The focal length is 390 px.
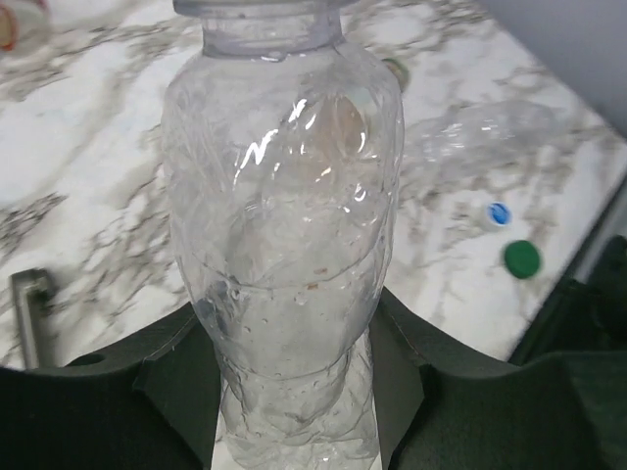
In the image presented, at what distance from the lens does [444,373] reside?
0.205 feet

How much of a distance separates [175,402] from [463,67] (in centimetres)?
52.4

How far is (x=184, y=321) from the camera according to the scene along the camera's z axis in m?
0.101

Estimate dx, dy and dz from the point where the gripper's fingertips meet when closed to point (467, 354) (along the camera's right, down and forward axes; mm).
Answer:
(38, 5, -70)

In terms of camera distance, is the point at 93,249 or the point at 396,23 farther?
the point at 396,23

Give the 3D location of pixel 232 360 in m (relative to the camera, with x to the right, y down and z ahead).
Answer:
(-0.023, 0.034, 0.106)

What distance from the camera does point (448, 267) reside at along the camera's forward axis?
0.384m

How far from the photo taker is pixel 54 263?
0.297 metres

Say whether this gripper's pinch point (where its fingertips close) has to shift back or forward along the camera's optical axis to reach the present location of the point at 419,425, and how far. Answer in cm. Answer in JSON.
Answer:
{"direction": "back", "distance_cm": 7.5}

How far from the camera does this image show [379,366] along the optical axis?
115mm

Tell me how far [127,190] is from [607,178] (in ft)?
1.834

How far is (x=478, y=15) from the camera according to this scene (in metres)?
0.529

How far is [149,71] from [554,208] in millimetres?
465

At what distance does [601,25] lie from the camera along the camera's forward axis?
49.3 cm

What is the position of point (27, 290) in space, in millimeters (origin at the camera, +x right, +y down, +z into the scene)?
(-202, 35, 265)

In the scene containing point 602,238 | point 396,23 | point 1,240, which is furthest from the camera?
point 396,23

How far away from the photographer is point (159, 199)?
1.095 feet

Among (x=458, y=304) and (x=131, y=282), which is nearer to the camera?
(x=131, y=282)

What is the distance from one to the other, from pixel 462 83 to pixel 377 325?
1.480ft

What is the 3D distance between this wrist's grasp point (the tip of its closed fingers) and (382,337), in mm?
47

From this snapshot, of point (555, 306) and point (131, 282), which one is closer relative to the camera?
point (131, 282)

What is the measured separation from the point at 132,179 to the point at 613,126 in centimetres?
64.8

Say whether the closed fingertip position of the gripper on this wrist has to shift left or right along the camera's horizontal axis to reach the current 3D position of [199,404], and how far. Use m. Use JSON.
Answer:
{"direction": "left", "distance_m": 0.025}

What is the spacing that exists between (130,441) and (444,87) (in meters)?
0.493

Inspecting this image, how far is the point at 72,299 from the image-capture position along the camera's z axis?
292 millimetres

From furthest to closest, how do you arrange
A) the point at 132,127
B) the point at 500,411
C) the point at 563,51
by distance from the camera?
the point at 563,51, the point at 132,127, the point at 500,411

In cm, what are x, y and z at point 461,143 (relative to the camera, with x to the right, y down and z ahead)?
(16.7, -11.1, 44.0)
